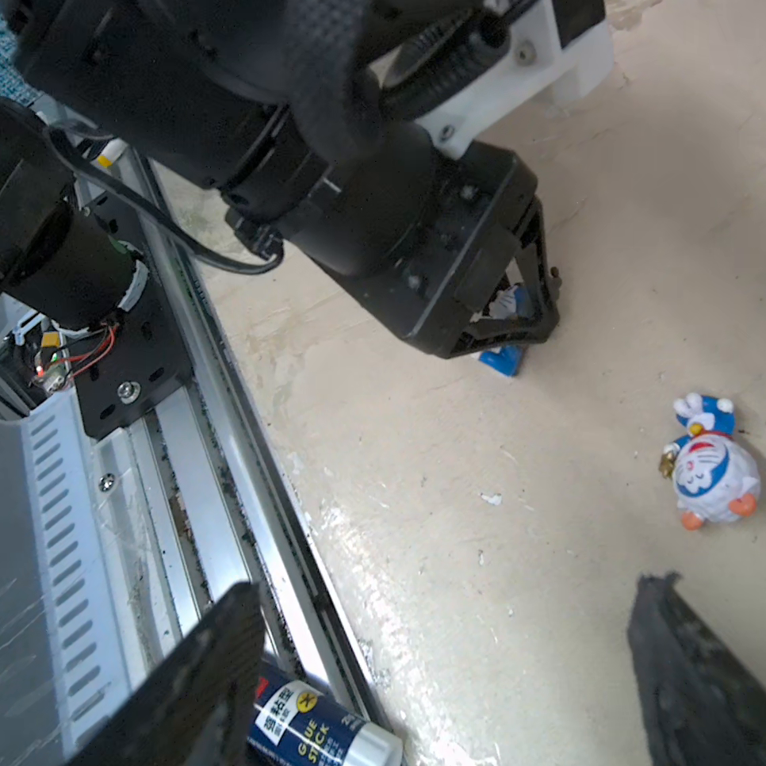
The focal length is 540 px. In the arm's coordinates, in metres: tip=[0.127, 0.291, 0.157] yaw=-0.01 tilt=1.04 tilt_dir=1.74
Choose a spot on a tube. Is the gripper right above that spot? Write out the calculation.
Tube: pixel (325, 741)
Where the gripper would land: (542, 640)
Error right in the image ≈ -0.083 m
Error up in the image ≈ -0.030 m
Image right, in the arm's axes = (cos(yaw), sin(yaw)) = (cos(-0.01), sin(-0.01)) = (1.000, -0.010)
Image up, in the arm's axes = (-sin(yaw), cos(yaw)) = (0.010, 1.000)
Move = error right * image right + error up * image up = -0.083 * (1.000, -0.010) + (-0.030) * (0.010, 1.000) = (-0.083, -0.029) m
Target = tip + move = (0.127, 0.291) + (-0.083, -0.029) = (0.044, 0.262) m
Distance to move = sqrt((-0.083)^2 + (-0.029)^2) = 0.088 m
Lined up (within 0.02 m)? 0.088 >= 0.02, so no
